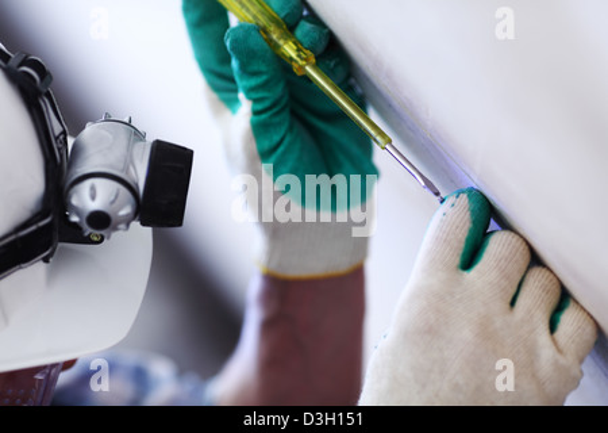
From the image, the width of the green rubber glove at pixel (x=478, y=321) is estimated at 10.9 cm.
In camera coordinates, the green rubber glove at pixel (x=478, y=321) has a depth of 49.7 cm.
